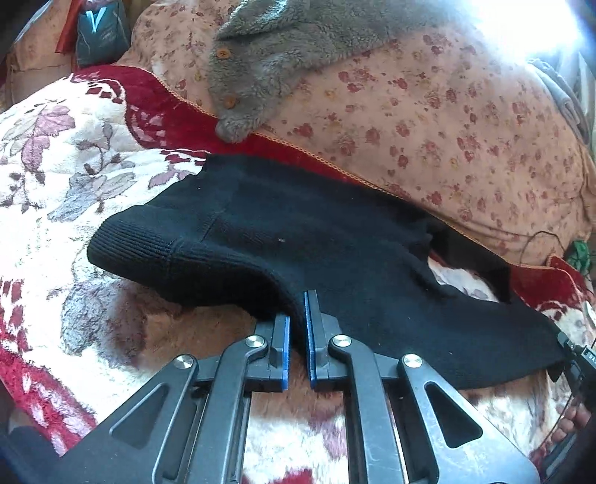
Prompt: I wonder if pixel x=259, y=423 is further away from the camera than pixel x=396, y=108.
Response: nope

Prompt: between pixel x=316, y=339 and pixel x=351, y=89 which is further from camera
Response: pixel x=351, y=89

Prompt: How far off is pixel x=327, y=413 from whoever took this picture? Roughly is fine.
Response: approximately 11 cm

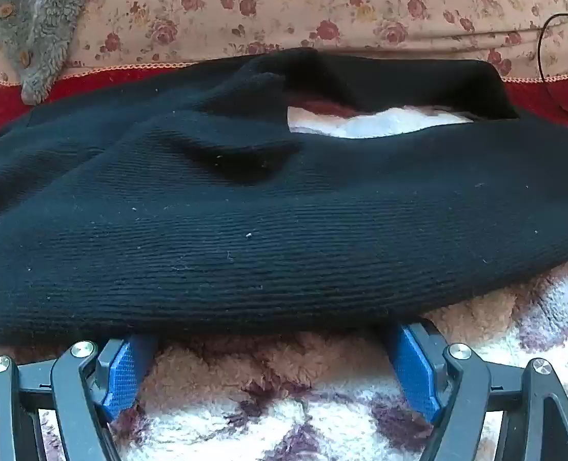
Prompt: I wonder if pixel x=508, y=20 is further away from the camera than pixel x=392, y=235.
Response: yep

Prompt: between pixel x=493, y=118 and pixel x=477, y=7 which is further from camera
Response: pixel x=477, y=7

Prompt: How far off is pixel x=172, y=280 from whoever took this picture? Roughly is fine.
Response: approximately 9 cm

